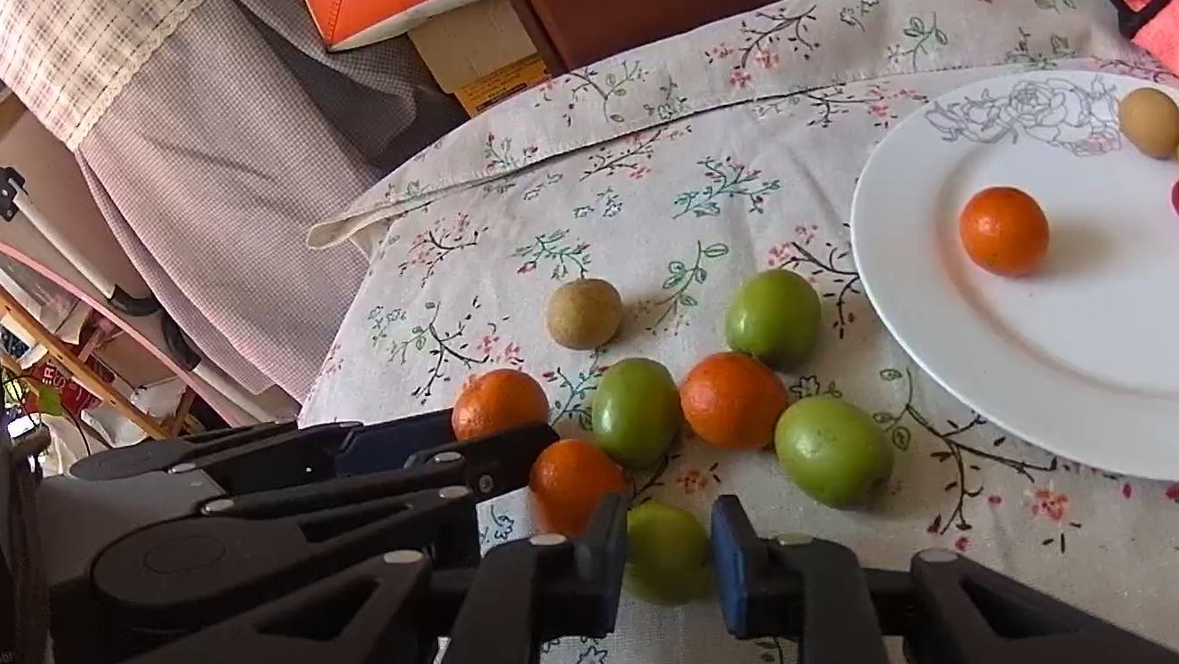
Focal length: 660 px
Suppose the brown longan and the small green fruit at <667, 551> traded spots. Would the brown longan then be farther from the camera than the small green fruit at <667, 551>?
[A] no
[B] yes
[A] no
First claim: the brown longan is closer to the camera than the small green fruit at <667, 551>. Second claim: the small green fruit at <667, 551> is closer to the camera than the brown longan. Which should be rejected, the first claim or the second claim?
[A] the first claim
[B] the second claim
[A] the first claim
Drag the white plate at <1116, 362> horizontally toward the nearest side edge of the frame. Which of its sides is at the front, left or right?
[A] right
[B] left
[A] right
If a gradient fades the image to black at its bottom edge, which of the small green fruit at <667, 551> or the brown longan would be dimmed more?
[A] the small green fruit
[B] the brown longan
[A] the small green fruit
